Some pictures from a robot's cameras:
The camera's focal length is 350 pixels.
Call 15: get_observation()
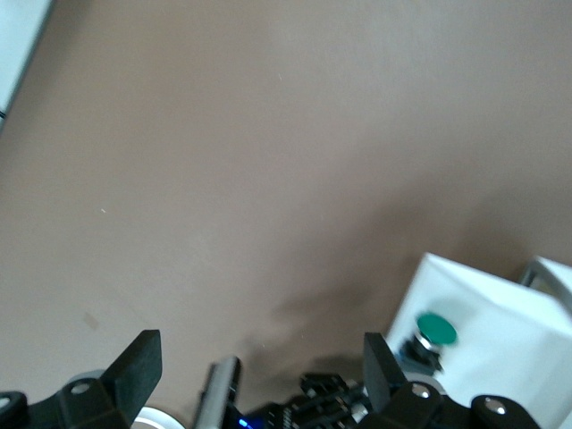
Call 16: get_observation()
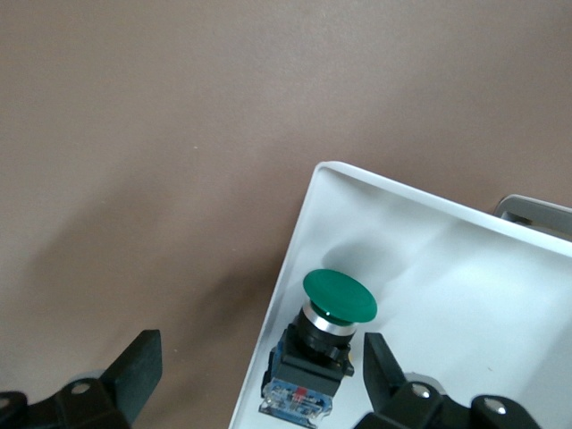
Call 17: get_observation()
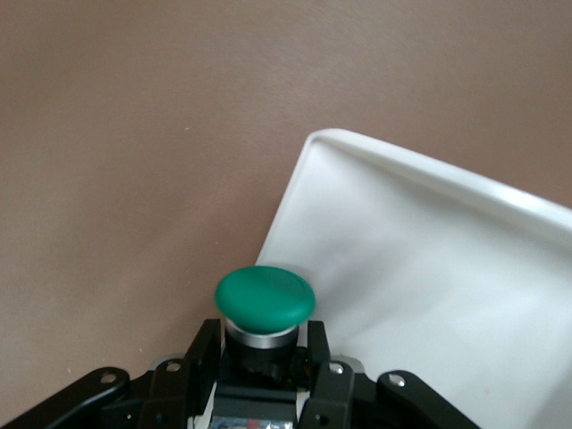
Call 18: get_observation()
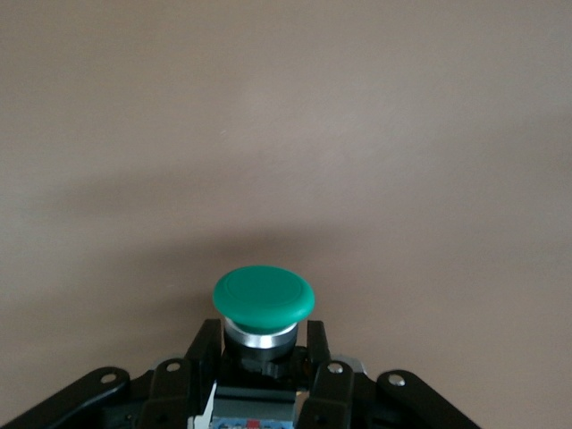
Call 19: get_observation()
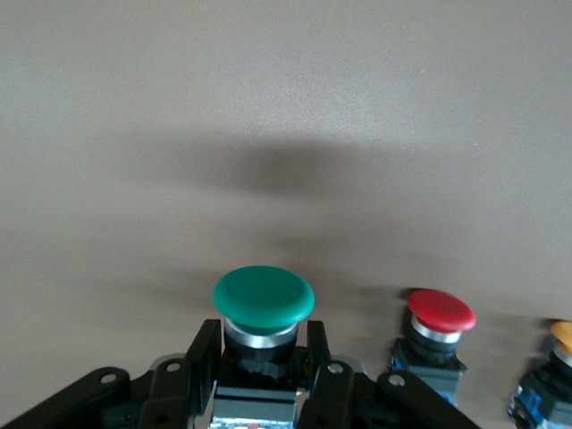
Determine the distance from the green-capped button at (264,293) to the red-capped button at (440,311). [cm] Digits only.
12
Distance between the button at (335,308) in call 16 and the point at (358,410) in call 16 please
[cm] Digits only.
10
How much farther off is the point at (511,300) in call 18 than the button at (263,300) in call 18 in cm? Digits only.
22
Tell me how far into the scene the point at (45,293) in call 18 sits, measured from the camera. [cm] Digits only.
36
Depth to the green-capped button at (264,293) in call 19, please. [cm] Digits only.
13
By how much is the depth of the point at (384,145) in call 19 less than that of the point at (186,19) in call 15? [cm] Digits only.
18
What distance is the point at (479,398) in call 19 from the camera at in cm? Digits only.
24
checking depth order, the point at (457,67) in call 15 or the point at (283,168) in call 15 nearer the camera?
point at (457,67) in call 15
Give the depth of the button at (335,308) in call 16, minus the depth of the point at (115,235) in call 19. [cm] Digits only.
-7
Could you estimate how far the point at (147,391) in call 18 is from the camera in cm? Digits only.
11
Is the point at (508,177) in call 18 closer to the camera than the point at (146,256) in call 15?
yes
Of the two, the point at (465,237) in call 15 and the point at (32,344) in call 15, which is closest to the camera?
point at (465,237) in call 15
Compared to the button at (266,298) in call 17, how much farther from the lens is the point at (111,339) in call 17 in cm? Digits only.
14
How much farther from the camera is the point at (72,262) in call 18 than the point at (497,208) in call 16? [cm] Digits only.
10
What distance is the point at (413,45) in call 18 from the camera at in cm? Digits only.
33
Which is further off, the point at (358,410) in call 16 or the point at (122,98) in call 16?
point at (122,98) in call 16
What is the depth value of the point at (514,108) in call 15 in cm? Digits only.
33
